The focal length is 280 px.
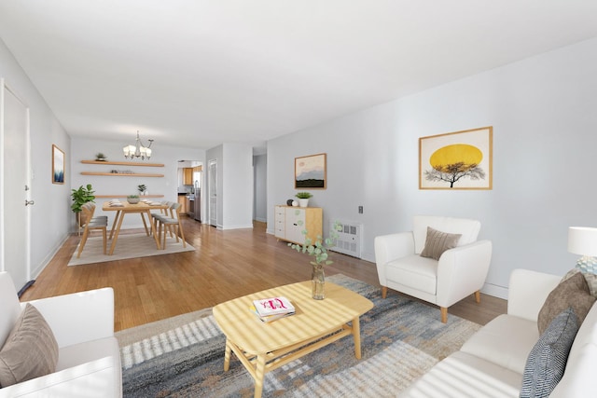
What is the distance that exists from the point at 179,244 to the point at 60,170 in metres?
2.72

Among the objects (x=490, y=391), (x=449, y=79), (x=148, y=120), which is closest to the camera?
(x=490, y=391)

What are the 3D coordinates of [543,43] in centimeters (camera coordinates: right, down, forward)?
(219, -139, 247)

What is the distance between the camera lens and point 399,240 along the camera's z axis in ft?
9.68

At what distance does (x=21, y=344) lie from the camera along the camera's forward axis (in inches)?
35.9

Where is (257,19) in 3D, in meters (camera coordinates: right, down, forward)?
(-0.31, -1.39, 2.13)

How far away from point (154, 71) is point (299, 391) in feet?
10.8

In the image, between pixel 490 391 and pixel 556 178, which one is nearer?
pixel 490 391

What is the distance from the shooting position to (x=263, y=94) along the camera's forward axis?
3.79m

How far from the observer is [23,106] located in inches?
122

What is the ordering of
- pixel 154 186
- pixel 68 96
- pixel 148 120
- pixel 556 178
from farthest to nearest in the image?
pixel 154 186
pixel 148 120
pixel 68 96
pixel 556 178

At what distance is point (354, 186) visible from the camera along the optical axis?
15.2 ft

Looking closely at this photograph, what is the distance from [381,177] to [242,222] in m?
4.85

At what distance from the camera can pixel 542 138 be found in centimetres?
267

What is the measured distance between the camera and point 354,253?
457 centimetres

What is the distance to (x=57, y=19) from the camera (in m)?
2.13

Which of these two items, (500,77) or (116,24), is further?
(500,77)

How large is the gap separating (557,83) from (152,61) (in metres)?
3.91

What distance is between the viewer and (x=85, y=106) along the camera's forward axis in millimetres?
4363

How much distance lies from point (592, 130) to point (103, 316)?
390 cm

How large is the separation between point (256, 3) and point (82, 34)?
5.18ft

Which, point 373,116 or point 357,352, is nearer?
point 357,352

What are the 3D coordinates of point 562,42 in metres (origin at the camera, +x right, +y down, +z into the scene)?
(2.35, -1.40, 2.46)
